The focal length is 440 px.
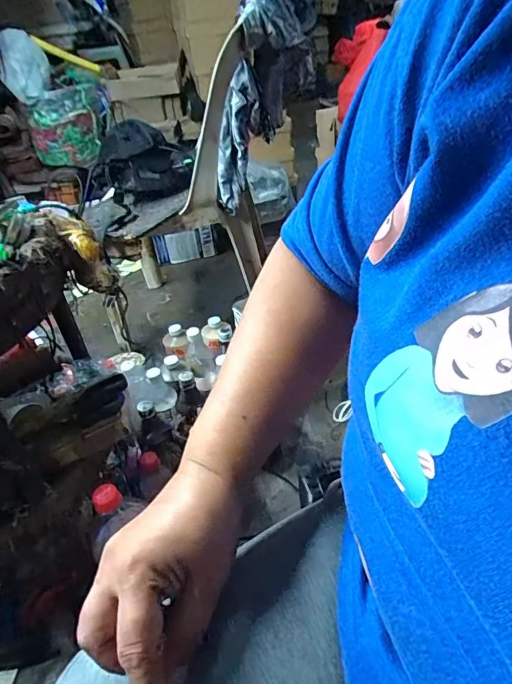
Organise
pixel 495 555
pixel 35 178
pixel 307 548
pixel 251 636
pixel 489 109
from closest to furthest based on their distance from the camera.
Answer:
pixel 495 555
pixel 489 109
pixel 251 636
pixel 307 548
pixel 35 178

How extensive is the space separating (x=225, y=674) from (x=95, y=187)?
3.517 ft

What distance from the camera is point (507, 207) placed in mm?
144

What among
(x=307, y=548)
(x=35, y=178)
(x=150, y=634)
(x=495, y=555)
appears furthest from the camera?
(x=35, y=178)

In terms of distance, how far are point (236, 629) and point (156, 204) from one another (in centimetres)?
90.7

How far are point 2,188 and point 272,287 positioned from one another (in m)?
1.661

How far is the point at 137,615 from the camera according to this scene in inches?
9.13

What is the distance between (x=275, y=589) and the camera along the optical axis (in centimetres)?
28.3

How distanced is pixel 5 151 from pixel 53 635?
1586 mm

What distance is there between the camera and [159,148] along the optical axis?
1.007 meters

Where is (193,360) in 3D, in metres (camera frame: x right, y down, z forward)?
(-0.144, 0.041, 1.004)

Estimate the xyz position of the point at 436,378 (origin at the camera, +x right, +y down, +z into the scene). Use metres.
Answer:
(0.063, 0.013, 0.153)

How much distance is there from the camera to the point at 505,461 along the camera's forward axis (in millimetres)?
134

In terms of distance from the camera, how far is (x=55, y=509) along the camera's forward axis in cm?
55.2

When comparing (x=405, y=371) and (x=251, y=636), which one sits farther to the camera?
(x=251, y=636)

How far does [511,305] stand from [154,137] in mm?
1033

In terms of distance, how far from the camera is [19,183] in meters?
1.651

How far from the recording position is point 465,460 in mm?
141

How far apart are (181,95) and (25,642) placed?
1.788m

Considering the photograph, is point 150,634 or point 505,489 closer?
point 505,489

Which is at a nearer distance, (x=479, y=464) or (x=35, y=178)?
(x=479, y=464)

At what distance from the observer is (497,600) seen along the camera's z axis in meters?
0.129

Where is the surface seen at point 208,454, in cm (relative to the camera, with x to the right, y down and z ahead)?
(-3.2, 7.5, 29.1)
